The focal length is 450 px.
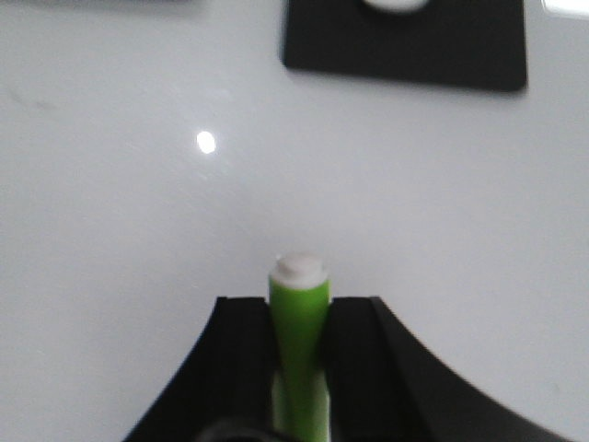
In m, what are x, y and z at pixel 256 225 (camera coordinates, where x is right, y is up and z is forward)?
(-0.021, -0.009, 0.267)

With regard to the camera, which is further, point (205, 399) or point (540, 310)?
point (540, 310)

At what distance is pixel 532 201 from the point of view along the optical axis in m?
0.269

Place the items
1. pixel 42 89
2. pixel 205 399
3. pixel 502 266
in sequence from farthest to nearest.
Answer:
pixel 42 89 → pixel 502 266 → pixel 205 399

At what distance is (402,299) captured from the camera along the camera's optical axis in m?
0.254

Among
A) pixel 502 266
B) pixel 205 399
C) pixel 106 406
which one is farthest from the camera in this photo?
pixel 502 266

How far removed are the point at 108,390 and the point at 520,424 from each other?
8.82 inches

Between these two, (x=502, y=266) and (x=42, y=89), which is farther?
(x=42, y=89)

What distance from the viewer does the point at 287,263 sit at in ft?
0.350

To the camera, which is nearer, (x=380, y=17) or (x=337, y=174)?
(x=337, y=174)

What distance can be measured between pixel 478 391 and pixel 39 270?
0.828ft

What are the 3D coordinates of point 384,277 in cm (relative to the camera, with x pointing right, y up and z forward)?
(5.3, -3.8, 25.7)

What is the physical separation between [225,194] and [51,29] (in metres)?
0.167

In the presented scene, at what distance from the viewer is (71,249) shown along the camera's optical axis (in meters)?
0.263

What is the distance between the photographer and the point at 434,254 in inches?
10.27

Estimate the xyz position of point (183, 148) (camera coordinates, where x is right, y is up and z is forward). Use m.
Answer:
(-0.067, 0.038, 0.282)

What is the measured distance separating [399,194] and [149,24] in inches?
7.88

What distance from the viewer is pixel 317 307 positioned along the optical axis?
0.347ft

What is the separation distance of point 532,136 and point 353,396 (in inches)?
10.02

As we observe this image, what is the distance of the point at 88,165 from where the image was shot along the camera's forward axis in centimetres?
27.9

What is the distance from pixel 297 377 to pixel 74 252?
0.199m

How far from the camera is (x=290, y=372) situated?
0.110 meters

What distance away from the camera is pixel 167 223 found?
267mm
